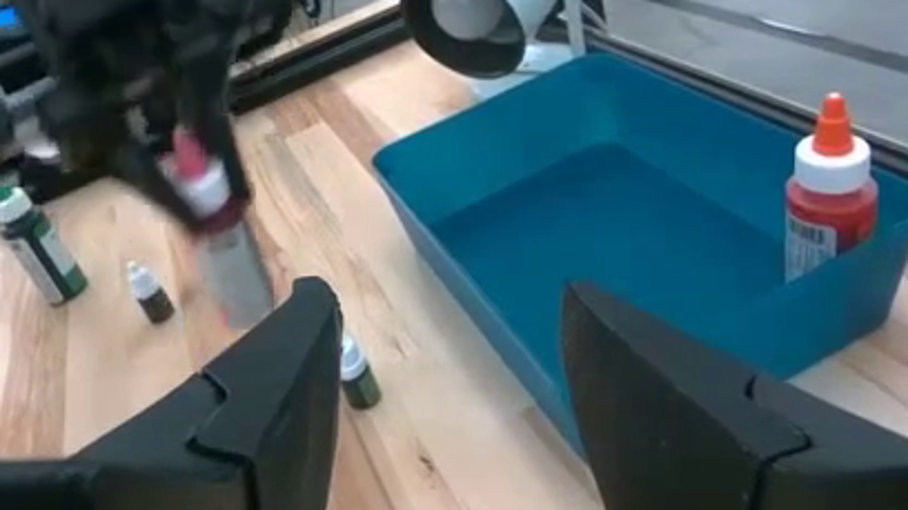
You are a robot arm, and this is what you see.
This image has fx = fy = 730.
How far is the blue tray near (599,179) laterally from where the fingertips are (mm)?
About 140 millimetres to the right.

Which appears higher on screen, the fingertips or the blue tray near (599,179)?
In the picture, the blue tray near (599,179) appears higher than the fingertips.

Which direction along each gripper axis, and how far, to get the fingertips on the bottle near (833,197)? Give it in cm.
You'd move 18.2 centimetres to the right, 5.8 centimetres down and 19.1 centimetres forward.

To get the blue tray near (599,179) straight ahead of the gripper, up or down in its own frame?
Go down.

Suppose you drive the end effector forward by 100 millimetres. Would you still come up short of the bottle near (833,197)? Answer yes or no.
yes

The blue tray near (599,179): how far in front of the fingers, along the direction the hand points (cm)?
About 38.1 centimetres, forward only.

